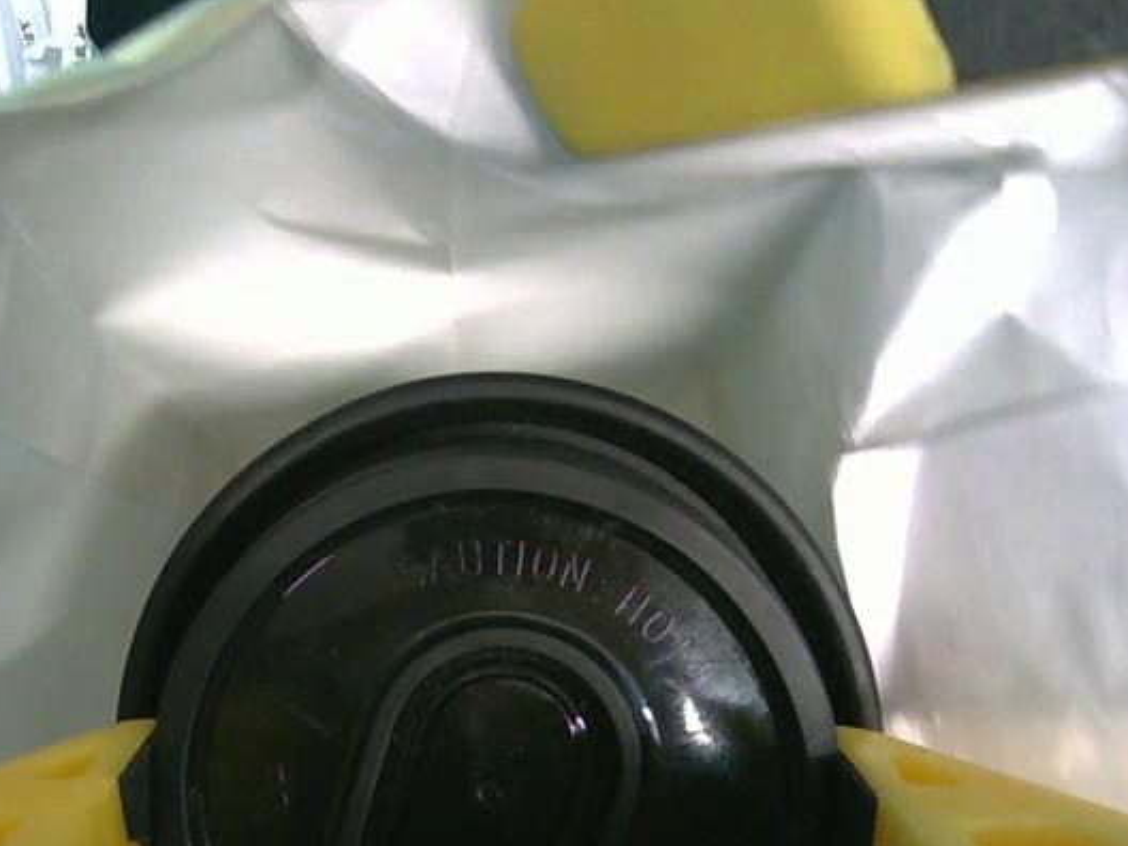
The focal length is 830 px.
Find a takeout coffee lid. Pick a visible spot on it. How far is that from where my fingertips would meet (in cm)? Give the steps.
Where the fingertips would meet: at (489, 776), depth ≈ 9.3 cm
Takeout coffee lid: at (494, 669), depth ≈ 8.4 cm
Forward = object depth - fingertip depth = 8.4 - 9.3 = -0.9 cm
Right of the fingertips ≈ 0.0 cm
Down from the fingertips ≈ -1.4 cm
Total distance = √(forward² + right² + down²) = √((-0.9)² + 0.0² + (-1.4)²) = 1.7 cm
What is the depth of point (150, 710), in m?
0.093
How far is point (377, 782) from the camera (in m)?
0.082
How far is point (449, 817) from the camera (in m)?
0.083
